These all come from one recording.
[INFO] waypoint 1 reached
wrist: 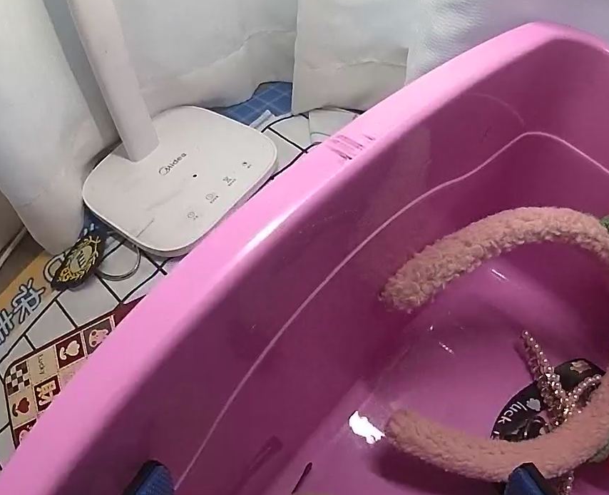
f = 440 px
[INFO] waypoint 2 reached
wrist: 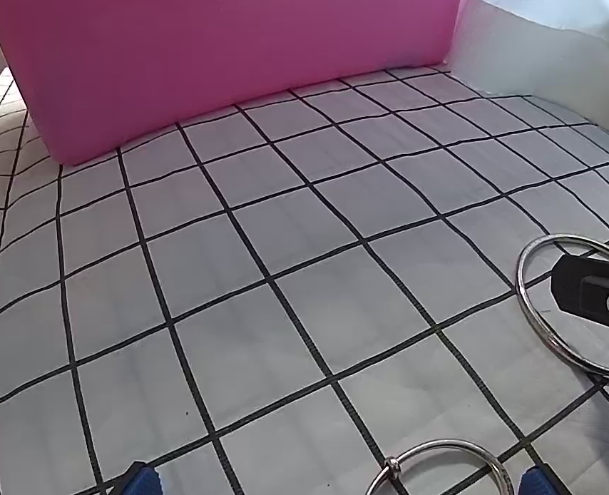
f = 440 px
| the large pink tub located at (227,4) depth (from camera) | 0.217 metres |
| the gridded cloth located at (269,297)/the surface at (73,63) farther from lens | the surface at (73,63) |
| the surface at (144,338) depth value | 0.142 metres |
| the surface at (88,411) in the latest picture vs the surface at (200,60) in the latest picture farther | the surface at (200,60) in the latest picture |
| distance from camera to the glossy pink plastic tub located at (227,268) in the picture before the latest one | 0.097 metres |
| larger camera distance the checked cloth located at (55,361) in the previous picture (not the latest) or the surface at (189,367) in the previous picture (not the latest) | the checked cloth located at (55,361) in the previous picture (not the latest) |
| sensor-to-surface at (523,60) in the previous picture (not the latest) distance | 0.153 metres |
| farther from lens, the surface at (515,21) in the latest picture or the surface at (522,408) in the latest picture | the surface at (515,21) in the latest picture |
